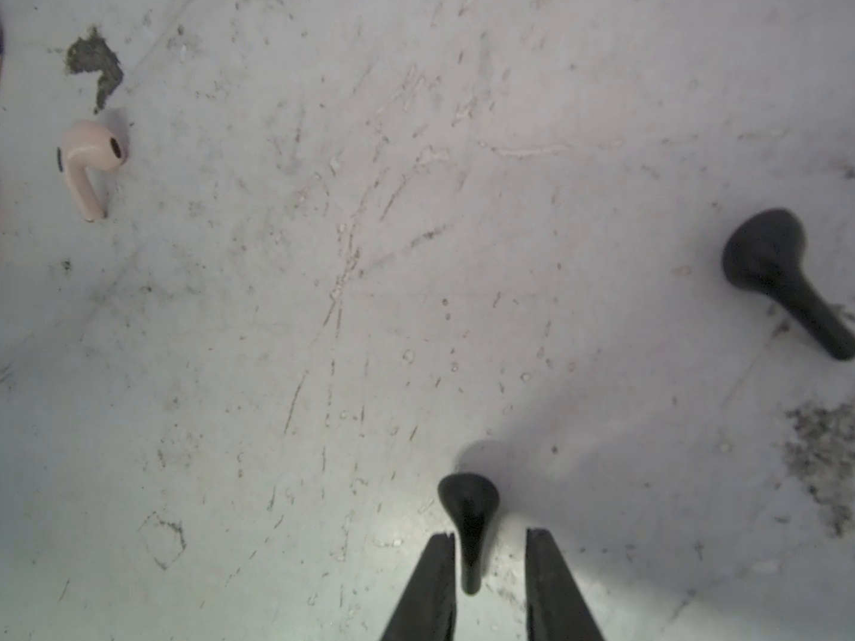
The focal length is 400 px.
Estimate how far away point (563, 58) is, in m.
0.099
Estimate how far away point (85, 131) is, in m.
0.139
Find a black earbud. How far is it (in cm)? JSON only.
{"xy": [762, 257], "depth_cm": 8.1}
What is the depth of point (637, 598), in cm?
10.1
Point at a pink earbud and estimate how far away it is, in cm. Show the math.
Pixel: (91, 147)
Edge pixels: (75, 200), (101, 125)
Span in pixels = √((101 − 75)² + (200 − 125)²) = 79 px
Real span ≈ 2.7 cm
Distance from the camera = focal length × real span / span in pixels = 400 × 2.7 / 79 = 13.7 cm
